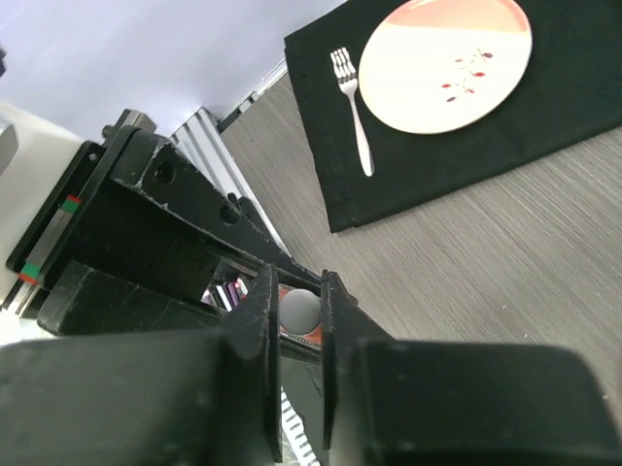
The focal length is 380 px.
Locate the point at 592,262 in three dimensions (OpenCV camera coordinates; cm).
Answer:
(27.9, 3.0, 37.5)

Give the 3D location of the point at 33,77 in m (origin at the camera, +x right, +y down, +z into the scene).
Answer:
(-0.375, -0.209, 0.506)

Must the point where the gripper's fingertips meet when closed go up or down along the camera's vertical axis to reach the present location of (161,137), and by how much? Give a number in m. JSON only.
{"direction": "up", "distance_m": 0.050}

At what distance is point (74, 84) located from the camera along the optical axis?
53.8 cm

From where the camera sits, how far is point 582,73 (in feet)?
1.340

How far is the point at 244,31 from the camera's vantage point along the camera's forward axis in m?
0.589

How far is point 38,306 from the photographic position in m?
0.118

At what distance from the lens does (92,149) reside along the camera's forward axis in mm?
128

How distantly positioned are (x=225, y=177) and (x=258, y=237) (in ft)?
1.552

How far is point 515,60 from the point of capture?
1.428 ft

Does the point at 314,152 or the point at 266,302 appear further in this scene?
the point at 314,152

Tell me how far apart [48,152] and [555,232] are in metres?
0.437

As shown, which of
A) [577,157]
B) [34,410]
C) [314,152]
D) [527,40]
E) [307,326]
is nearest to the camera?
[34,410]

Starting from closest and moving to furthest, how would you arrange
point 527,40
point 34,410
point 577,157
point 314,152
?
point 34,410, point 577,157, point 527,40, point 314,152

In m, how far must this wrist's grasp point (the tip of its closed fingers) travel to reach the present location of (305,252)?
0.367

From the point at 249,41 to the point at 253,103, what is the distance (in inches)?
3.77

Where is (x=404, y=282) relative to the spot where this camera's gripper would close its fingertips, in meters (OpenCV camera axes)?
(0.112, 0.041, 0.301)

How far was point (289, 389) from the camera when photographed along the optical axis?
1.576ft

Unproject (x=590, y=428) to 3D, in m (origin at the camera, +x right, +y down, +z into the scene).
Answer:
(0.022, 0.015, 0.029)

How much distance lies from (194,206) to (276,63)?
1.887 ft

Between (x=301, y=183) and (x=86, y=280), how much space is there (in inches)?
17.48

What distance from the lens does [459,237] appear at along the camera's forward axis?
1.427ft

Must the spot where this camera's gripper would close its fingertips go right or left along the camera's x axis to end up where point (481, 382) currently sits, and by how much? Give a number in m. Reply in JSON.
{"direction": "right", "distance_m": 0.017}

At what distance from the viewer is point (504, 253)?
1.348 feet

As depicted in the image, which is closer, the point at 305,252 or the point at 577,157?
the point at 577,157

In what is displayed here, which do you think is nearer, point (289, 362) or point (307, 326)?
point (307, 326)

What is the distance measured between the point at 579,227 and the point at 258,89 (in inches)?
20.03
